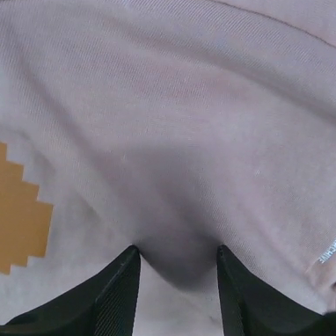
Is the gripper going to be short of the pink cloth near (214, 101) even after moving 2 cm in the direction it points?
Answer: Yep
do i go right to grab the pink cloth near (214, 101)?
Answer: Yep
